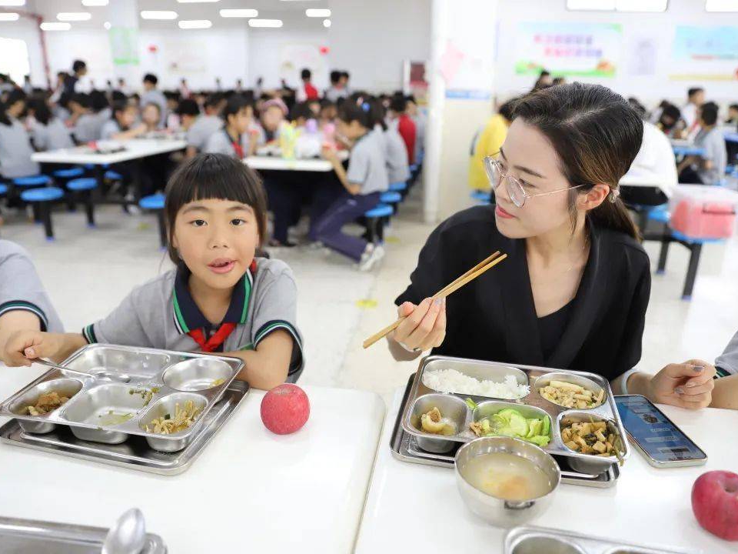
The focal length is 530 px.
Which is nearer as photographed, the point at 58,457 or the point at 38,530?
the point at 38,530

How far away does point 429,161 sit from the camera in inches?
235

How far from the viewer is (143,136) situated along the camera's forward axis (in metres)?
6.50

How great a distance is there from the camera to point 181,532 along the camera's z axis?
2.64 ft

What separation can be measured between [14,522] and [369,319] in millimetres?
2810

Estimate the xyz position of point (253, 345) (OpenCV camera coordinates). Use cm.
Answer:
(-31, 18, 141)

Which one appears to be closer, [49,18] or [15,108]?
[15,108]

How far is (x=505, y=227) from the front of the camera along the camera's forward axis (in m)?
1.30

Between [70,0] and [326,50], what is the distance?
7.34 m

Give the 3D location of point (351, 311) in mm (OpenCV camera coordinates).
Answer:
(-120, 239, 3685)

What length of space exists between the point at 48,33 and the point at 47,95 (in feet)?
38.4

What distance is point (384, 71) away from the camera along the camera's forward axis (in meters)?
10.7

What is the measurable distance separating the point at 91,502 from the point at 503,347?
1.06 metres

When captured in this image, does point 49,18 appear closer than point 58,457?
No

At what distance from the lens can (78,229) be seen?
5.56 meters

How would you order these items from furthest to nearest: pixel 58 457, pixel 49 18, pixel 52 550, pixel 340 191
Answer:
1. pixel 49 18
2. pixel 340 191
3. pixel 58 457
4. pixel 52 550

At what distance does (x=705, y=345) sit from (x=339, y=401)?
115 inches

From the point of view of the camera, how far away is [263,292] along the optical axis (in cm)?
148

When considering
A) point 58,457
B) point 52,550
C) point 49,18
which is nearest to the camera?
point 52,550

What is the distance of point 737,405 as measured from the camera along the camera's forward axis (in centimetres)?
119

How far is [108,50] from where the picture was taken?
1720cm

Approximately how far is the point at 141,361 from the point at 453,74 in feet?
17.1

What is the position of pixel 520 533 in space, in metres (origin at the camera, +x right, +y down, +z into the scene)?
(0.21, 0.36, 0.74)
